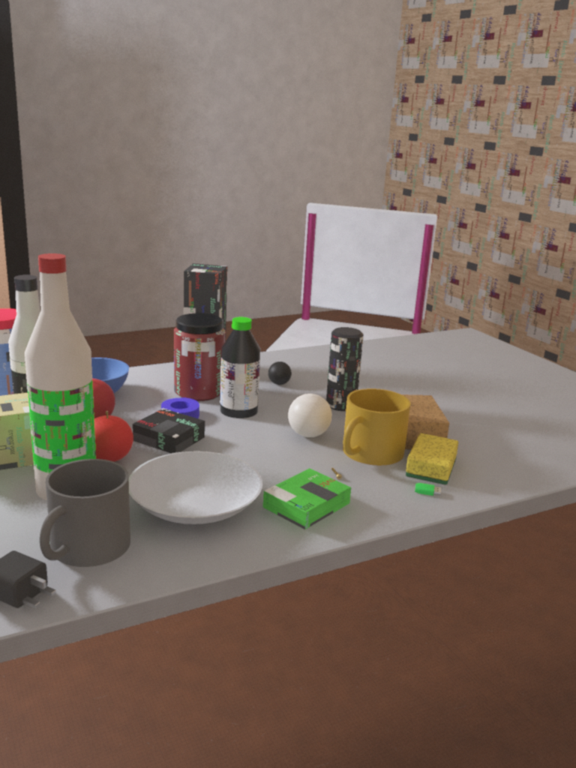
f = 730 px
**What's the depth of the plug at column 427, row 489 in this frame in millimeters?**
967

**Give me the range from the camera to the box at column 307, row 498. I need it in millimeters.**
897

**Would the bottle at column 240, row 371 be more than 900 millimeters from the camera in this shot?**
yes

**How far does the camera sit from pixel column 15, row 442 in millimeters?**
966

**I'm trying to figure out how much farther back pixel column 450, row 230 is than pixel column 392, row 431. Any idea in millimeters?**
2767

**Which is farther away in this picture, pixel column 348, row 439 or pixel column 94, row 367?**
pixel column 94, row 367

